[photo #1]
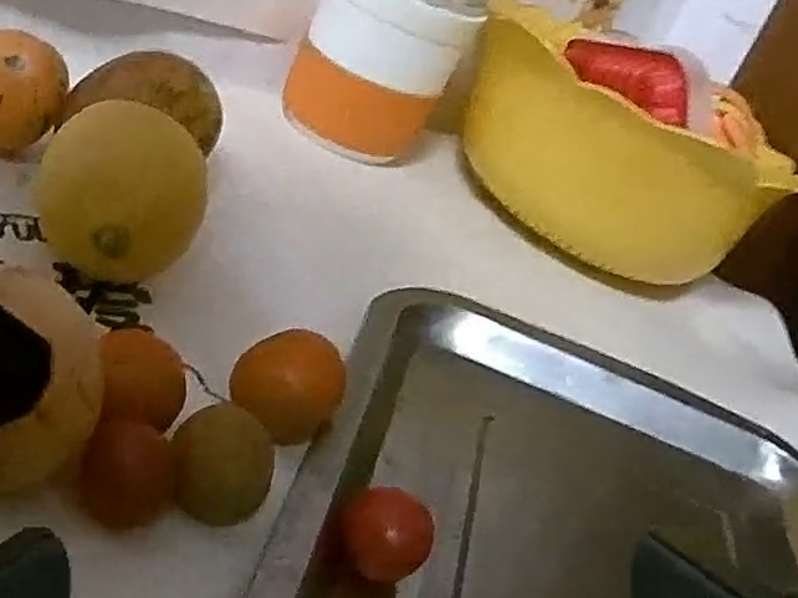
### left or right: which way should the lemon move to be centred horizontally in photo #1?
right

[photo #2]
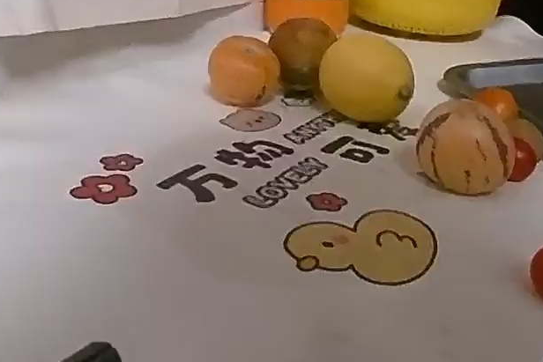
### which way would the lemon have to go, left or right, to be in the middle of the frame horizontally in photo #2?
left

